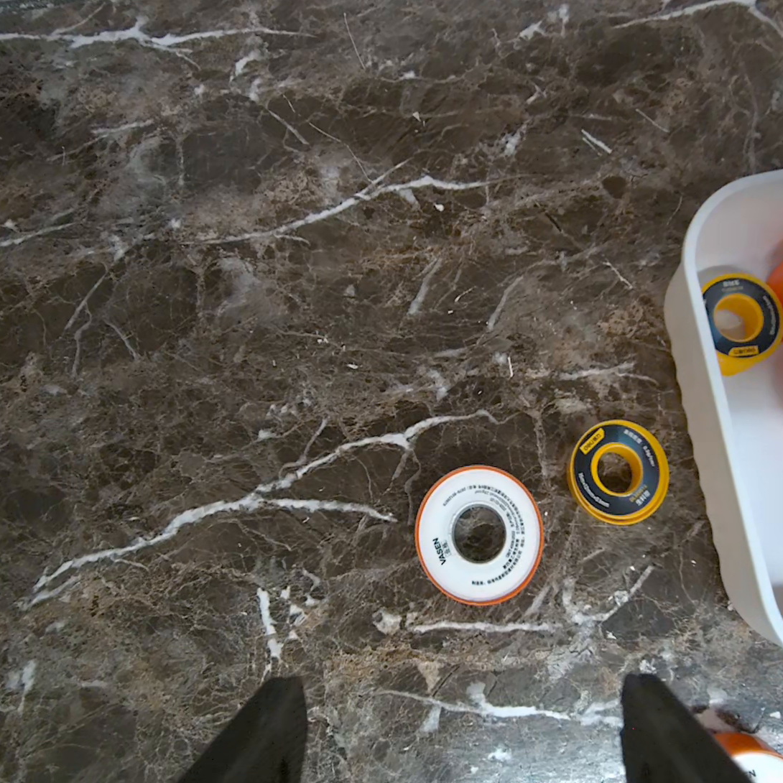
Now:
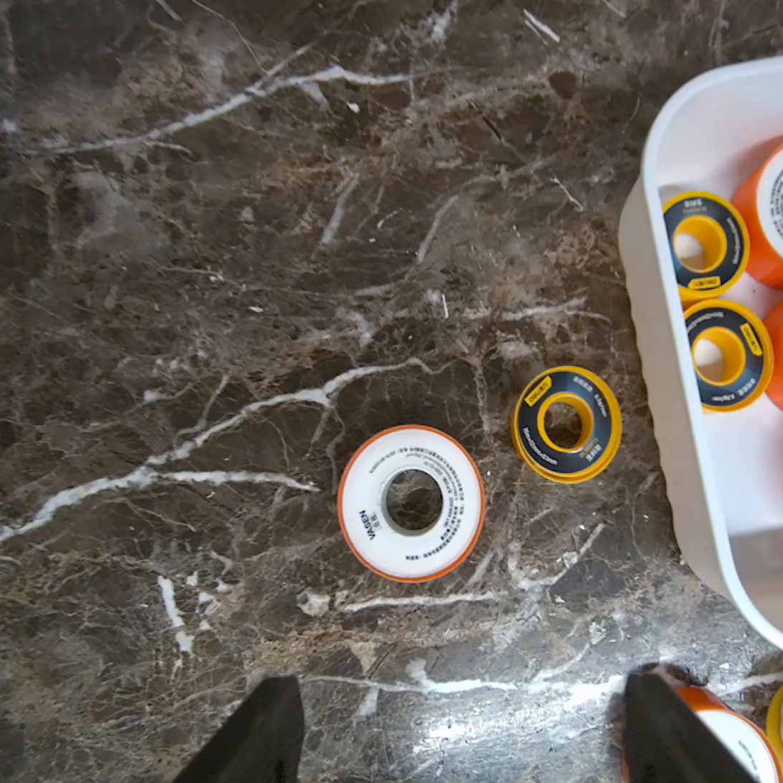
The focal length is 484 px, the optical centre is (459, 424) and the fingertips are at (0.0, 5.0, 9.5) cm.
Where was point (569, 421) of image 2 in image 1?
[620, 470]
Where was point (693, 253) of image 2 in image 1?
[733, 325]
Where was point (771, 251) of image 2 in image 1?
out of view
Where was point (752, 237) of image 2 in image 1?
out of view
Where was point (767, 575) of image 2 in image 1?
out of view
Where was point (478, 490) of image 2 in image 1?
[537, 527]
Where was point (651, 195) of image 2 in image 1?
[691, 277]
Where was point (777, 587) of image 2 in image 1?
out of view
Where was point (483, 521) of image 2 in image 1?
[541, 556]
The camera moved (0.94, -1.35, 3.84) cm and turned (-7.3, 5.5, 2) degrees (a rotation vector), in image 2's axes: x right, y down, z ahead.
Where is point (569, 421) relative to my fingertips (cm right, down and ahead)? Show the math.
Same point in image 1: (620, 470)
Lens distortion: small, but non-square pixels can throw off triangulation
Depth by eye: about 26.7 cm
Right of the camera = (x - centre x) * depth / focal length = (569 - 459) * 26.7 / 484 = 6.1 cm
Down from the camera = (y - centre y) * depth / focal length = (421 - 424) * 26.7 / 484 = -0.2 cm
From the fingertips = (right, down, depth) - fingertips = (6.1, -0.2, 26.7) - (0.0, 5.0, 9.5) = (6.1, -5.2, 17.2) cm
Between the fingers? no
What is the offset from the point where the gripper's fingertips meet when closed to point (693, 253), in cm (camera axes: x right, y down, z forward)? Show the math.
Same point in image 1: (733, 325)
Lens distortion: small
With the camera's turn undone = (733, 325) rotated by (7.3, -5.5, -2) degrees = (678, 256)
Parallax in x = 678 - 693 = -15 px
Pixels from centre = 678 - 459 = 219 px
Depth = (focal length * move right - pixels from centre * move ahead) / parallax = (484 * 0.94 - 219 * 3.84) / (-15) = (454.96 - 840.96) / (-15) = -386 / (-15) = 25.7 cm
Right of the camera: about 12.5 cm
Down from the camera: about -8.5 cm
From the fingertips = (right, down, depth) - fingertips = (12.5, -8.5, 25.7) - (0.0, 5.0, 9.5) = (12.5, -13.5, 16.2) cm
Between the fingers? no
